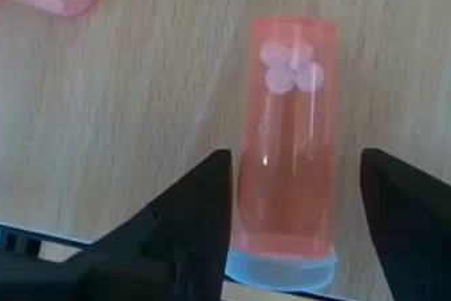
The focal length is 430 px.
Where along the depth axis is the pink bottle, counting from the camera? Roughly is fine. Roughly 11 cm from the viewpoint.
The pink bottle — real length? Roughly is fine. Maybe 7 cm.
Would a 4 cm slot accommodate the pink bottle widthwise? yes
